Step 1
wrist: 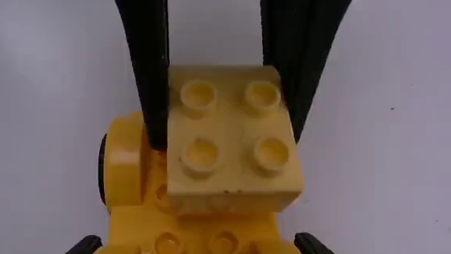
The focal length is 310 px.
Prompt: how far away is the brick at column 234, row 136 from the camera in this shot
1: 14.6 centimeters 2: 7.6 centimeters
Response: 2

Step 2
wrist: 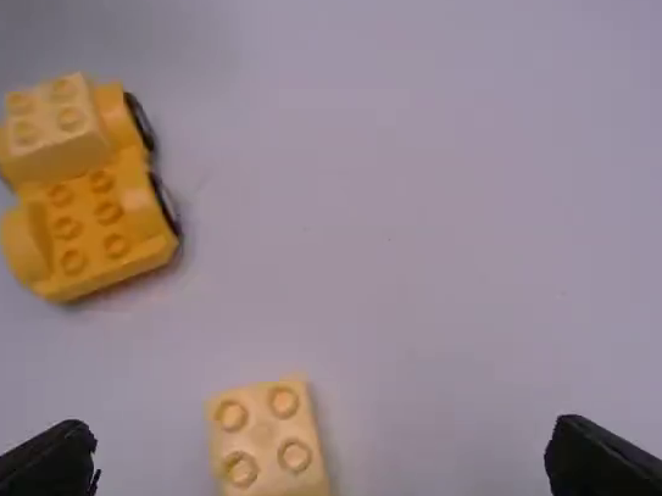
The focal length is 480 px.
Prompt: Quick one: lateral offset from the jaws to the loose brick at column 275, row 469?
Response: 1.4 centimeters to the left

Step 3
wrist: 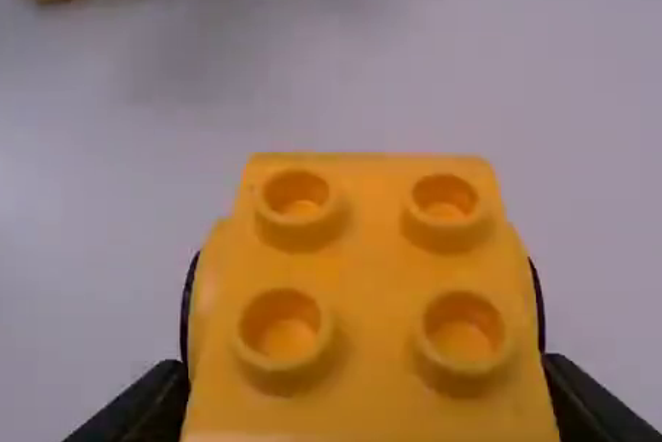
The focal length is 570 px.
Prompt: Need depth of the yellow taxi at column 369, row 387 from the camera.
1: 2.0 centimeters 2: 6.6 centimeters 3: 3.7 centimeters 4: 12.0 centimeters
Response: 2

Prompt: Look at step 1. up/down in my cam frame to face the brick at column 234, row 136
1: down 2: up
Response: 2

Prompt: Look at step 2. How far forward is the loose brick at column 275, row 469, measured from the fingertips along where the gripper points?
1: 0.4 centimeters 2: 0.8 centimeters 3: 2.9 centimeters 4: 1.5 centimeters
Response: 3

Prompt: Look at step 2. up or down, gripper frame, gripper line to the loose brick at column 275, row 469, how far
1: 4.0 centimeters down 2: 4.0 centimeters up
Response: 1

